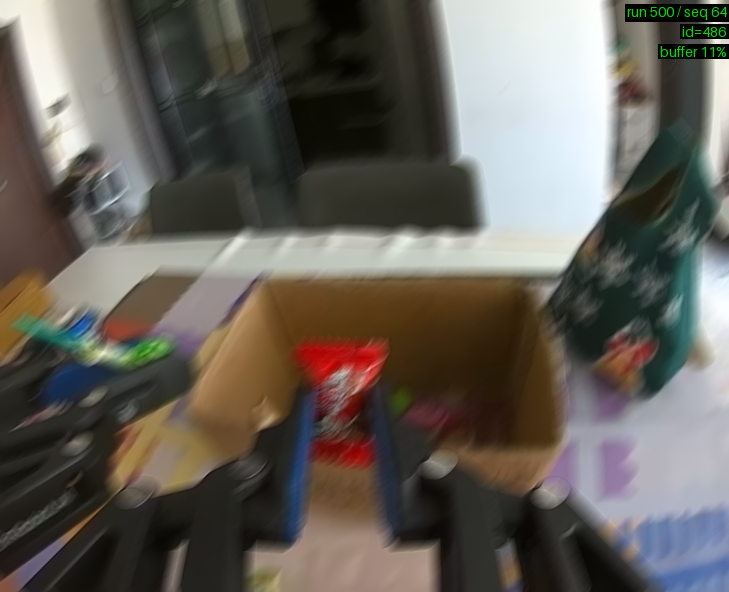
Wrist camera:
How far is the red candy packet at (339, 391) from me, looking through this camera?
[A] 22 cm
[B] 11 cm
[B]

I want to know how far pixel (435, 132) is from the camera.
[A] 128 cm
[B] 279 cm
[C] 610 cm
[A]

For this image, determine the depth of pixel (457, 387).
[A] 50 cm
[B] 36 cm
[B]

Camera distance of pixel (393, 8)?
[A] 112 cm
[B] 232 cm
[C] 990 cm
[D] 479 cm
[A]

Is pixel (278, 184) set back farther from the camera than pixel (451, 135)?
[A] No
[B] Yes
[B]

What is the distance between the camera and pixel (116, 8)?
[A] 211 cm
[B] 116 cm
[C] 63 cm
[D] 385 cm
[B]

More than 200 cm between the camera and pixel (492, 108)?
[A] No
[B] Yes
[A]

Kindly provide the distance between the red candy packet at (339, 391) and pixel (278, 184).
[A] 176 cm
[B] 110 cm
[A]

